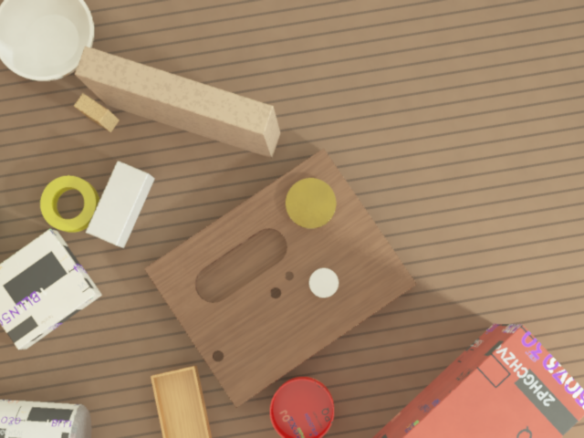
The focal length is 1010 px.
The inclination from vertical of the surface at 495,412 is 90°.
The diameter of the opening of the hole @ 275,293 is 1.1 cm.
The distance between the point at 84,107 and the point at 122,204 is 9.9 cm.
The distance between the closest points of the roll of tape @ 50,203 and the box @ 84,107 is 5.5 cm.
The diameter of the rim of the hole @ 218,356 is 1.1 cm.
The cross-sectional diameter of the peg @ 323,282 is 2.8 cm.
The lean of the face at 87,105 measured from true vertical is 90°.
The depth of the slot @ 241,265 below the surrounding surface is 1.2 cm.
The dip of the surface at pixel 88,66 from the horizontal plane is 0°.
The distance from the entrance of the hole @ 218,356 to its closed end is 0.8 cm.
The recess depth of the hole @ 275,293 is 0.9 cm.
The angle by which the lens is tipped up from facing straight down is 6°.
